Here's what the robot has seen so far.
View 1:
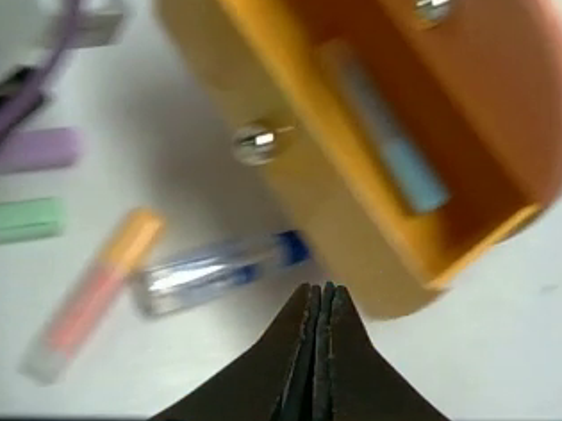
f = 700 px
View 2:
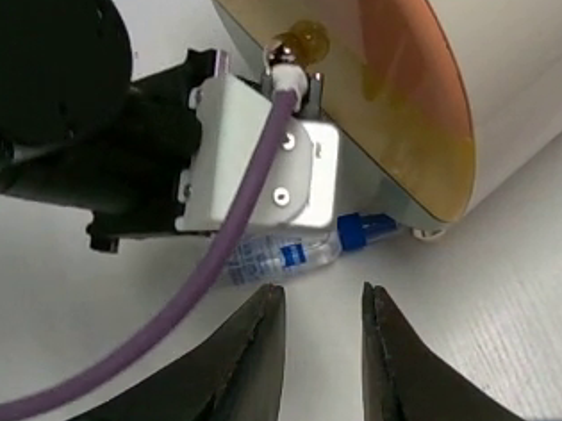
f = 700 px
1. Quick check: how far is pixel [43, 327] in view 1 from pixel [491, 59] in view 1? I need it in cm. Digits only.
29.9
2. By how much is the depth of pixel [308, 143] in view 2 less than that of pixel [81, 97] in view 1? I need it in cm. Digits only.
23.5
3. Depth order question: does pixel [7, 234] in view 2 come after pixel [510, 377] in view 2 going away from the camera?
yes
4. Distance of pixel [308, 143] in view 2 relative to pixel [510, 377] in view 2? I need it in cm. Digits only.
22.9
